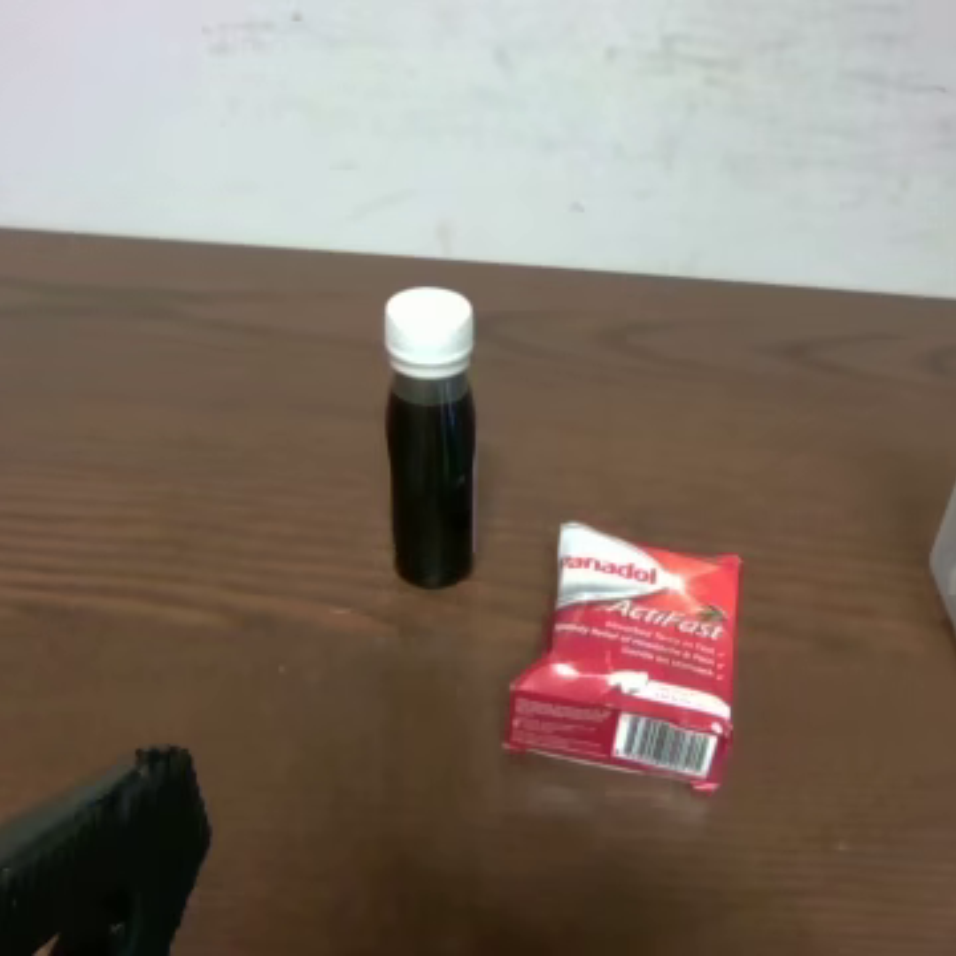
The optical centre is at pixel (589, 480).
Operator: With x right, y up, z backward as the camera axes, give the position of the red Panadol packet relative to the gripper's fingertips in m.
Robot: (0.011, -0.034, -0.171)
